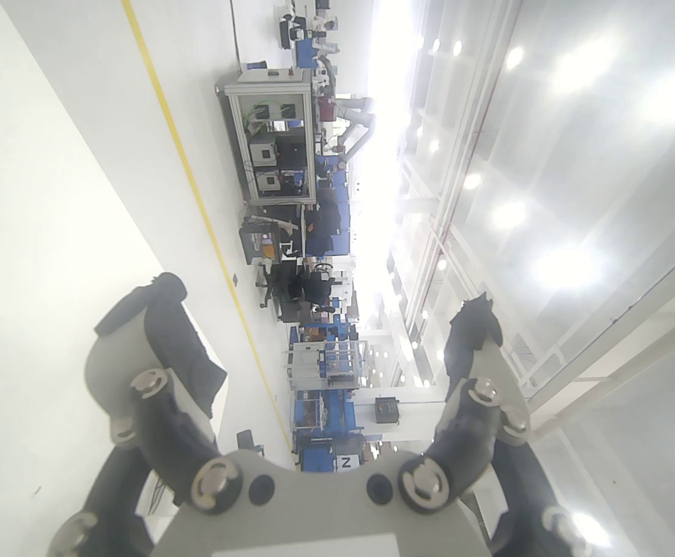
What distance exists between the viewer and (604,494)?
136.53 inches

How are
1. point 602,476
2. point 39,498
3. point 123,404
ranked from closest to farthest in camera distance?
point 123,404
point 39,498
point 602,476

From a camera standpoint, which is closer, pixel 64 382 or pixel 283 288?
pixel 64 382

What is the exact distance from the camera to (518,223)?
4.267 m

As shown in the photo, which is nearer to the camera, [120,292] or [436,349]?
[120,292]

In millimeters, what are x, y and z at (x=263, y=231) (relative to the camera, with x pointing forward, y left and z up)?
(3107, 841, 519)

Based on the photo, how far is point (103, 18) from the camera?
122.6 cm

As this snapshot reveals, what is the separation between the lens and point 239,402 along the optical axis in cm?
279.2

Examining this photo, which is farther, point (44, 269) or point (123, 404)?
point (44, 269)

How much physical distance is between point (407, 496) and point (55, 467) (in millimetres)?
455

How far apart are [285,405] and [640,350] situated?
4810 millimetres

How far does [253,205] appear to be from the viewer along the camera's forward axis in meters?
3.282

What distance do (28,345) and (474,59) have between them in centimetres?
639.1

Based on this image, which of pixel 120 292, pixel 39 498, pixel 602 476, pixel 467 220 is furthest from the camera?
pixel 467 220

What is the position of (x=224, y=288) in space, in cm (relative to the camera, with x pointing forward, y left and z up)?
(257.5, 107.9, -11.3)

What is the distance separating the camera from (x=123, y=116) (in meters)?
1.326

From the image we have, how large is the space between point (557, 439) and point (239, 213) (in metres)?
5.622

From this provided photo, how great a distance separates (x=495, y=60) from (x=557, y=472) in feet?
20.720

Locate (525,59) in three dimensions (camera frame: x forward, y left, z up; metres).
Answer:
(4.033, -2.566, 2.967)

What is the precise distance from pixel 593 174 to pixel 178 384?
428.3 cm

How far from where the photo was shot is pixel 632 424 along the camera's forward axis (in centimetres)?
343.7

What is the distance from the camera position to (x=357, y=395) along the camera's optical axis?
5.726 meters

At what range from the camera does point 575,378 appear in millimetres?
2978
